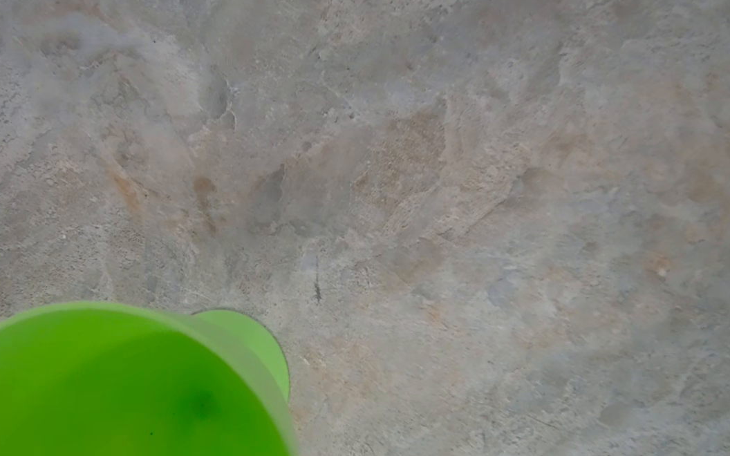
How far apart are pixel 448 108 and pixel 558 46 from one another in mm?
64

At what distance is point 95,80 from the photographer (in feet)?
0.794

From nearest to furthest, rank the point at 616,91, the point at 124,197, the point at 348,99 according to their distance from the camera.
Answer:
the point at 124,197 → the point at 348,99 → the point at 616,91

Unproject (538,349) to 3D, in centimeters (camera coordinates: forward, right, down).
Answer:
(26.4, 8.8, 6.2)

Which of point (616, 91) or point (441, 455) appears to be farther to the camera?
point (616, 91)

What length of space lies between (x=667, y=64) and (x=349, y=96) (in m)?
0.165

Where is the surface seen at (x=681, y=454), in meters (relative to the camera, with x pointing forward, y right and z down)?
(0.269, 0.160, 0.112)

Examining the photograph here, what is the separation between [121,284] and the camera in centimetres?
23.0

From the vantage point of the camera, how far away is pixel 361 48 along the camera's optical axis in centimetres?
26.9

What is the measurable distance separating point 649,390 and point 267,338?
0.658ft

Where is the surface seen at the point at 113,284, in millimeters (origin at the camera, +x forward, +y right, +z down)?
(229, -137, 28)

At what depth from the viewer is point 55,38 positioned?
0.792 ft

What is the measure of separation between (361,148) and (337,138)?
0.047 ft

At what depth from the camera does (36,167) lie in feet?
0.755

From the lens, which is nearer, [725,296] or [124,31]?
[124,31]

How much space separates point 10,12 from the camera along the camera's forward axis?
239 millimetres

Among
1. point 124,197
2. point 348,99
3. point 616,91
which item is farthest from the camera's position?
point 616,91

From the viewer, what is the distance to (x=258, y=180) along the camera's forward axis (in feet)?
0.820

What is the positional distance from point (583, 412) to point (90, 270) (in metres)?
0.272

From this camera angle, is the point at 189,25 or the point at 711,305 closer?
the point at 189,25

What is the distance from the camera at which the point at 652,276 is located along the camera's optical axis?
279 mm

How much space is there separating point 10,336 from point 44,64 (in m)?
0.222

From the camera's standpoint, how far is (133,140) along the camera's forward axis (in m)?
0.241
